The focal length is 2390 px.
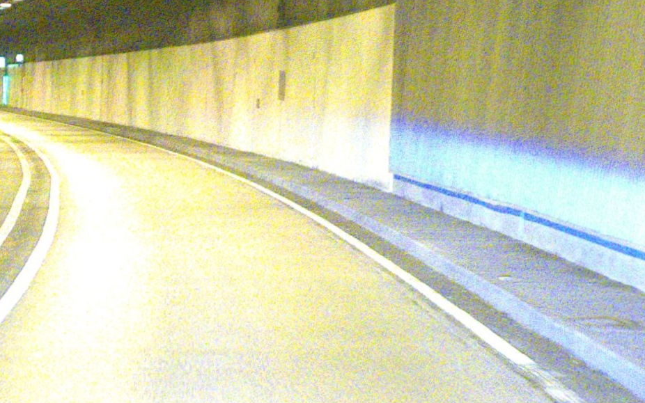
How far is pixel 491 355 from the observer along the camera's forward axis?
45.8 feet

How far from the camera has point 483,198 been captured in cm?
2649

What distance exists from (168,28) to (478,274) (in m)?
60.3

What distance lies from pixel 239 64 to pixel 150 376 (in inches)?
1886

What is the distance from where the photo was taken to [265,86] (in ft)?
179

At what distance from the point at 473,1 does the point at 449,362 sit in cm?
1413

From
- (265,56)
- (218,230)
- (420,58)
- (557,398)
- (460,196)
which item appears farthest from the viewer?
(265,56)

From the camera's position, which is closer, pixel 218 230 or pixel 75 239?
pixel 75 239

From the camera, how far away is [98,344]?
572 inches

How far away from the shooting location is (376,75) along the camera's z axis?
122ft

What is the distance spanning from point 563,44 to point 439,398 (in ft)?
32.9

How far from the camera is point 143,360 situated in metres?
13.5

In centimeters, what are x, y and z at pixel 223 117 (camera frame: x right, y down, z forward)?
(-261, -220, 6297)

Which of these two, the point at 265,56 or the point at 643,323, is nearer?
the point at 643,323

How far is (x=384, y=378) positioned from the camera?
41.8ft

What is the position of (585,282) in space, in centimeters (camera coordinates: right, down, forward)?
(195, 60, 1778)

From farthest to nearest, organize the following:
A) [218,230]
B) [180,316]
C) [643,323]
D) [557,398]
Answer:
1. [218,230]
2. [180,316]
3. [643,323]
4. [557,398]

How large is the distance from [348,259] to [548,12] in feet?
9.97

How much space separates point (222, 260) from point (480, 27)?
6514 mm

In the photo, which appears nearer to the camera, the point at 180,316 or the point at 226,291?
the point at 180,316

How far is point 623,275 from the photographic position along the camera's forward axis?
18350mm

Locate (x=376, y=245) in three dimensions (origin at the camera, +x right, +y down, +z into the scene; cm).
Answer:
(53, 43, 2349)

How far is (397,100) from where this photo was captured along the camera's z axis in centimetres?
3475
